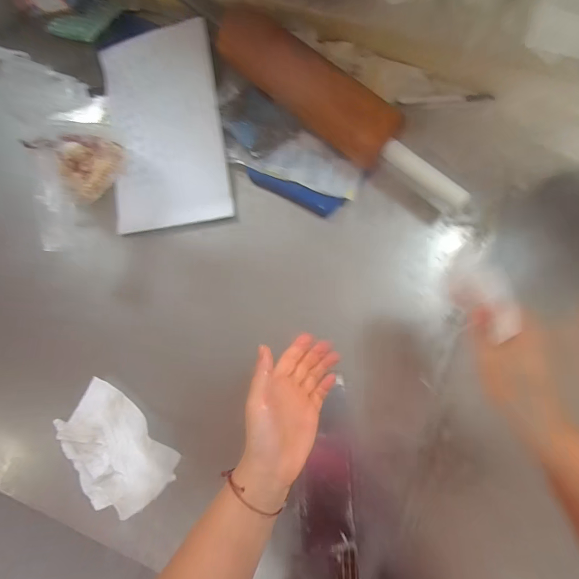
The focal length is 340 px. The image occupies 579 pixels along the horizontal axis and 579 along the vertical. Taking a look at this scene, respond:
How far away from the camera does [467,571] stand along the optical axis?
0.423 m

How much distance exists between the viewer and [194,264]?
477 millimetres

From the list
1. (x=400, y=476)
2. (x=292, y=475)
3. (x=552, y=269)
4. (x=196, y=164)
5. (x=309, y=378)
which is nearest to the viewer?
(x=292, y=475)

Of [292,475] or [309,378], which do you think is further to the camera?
[309,378]

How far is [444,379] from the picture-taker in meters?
0.454

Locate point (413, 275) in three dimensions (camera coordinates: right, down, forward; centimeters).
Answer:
(17.5, -1.9, 47.4)

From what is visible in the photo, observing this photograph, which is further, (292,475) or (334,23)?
(334,23)

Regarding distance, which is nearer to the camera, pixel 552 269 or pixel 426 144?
pixel 426 144

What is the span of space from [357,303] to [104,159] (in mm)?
396

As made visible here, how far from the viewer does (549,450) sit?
0.288 meters

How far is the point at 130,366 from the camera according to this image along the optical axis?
46.7cm

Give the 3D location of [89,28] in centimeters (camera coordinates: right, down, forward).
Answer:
(-29.3, -38.2, 49.4)

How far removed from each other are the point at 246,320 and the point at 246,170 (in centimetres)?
21.6

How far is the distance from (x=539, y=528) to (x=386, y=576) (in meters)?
0.196

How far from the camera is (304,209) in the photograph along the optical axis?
479mm

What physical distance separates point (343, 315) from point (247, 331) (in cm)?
14.0

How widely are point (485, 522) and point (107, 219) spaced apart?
655 millimetres

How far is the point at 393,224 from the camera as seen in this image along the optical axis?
1.556ft

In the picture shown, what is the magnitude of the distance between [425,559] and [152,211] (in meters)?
0.593

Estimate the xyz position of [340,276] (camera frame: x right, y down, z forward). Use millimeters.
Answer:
(72, -18, 476)

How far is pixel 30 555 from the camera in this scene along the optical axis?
127.1 cm

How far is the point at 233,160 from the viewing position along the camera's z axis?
48.7cm

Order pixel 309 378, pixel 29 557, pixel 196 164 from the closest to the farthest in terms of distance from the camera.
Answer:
1. pixel 309 378
2. pixel 196 164
3. pixel 29 557
